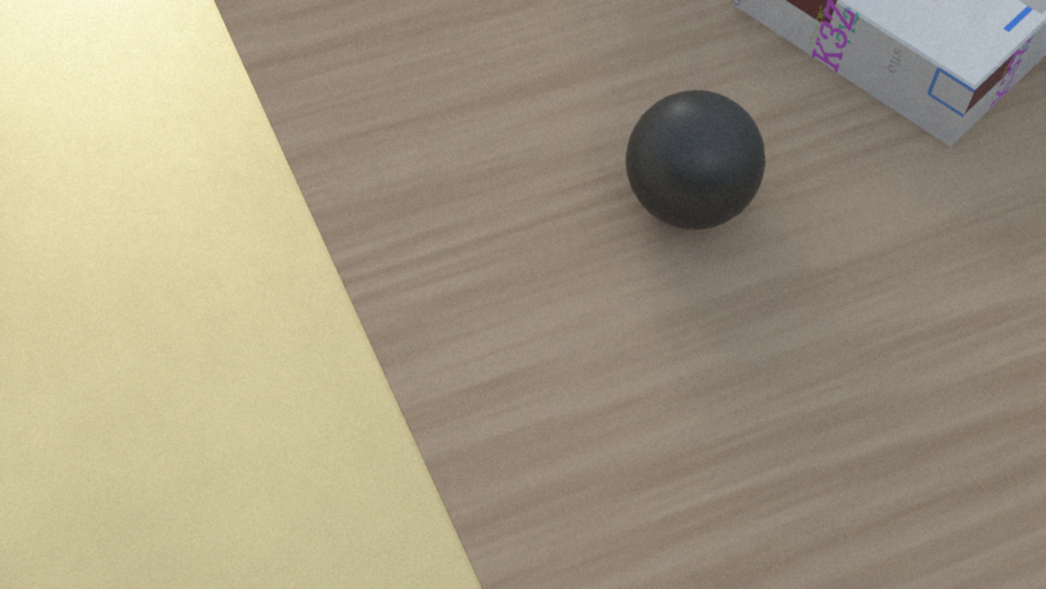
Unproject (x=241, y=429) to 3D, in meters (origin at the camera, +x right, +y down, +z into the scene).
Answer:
(-0.074, 0.036, 0.417)

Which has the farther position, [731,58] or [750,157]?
[731,58]

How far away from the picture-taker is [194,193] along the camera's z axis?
462 millimetres

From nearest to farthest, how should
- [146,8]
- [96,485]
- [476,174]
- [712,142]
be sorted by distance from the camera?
1. [96,485]
2. [712,142]
3. [476,174]
4. [146,8]

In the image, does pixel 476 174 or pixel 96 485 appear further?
pixel 476 174

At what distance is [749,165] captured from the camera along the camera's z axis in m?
0.438

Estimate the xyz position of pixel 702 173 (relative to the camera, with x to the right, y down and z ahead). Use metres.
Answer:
(0.049, -0.033, 0.434)

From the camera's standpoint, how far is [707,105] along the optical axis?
17.27 inches

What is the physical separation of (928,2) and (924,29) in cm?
1.2

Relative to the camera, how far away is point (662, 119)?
1.442ft

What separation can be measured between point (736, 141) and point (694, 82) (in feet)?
0.220

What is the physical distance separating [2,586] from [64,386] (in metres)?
0.058

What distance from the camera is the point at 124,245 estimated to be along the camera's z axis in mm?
449

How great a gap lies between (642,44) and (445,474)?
16.8cm

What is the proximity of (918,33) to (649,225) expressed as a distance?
0.102 m

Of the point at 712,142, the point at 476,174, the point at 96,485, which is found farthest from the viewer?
the point at 476,174

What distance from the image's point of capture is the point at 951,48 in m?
0.475

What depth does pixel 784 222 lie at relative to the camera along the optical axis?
46.7 cm

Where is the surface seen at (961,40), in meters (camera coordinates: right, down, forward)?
(0.132, -0.077, 0.477)

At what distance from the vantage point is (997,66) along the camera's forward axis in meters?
0.472

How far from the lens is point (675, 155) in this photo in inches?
17.09

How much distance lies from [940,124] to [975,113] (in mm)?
12

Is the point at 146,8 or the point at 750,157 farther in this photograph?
the point at 146,8
